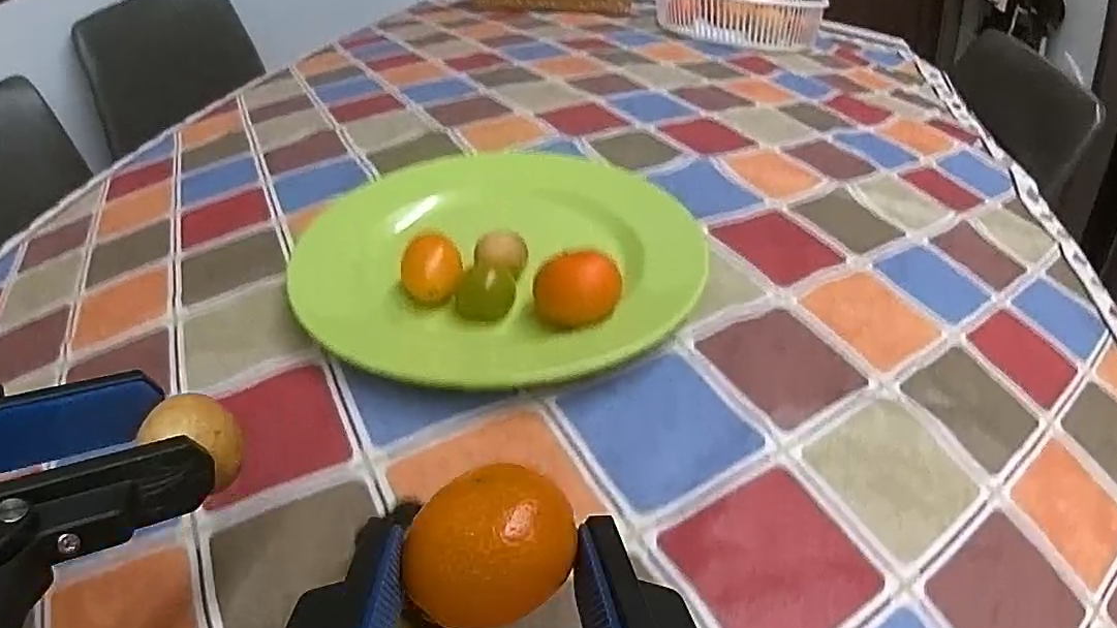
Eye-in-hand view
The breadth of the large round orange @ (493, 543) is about 0.03 m.
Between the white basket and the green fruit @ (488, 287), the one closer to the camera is the green fruit.
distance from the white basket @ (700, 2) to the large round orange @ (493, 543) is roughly 0.85 m
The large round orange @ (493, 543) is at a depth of 0.11 m.
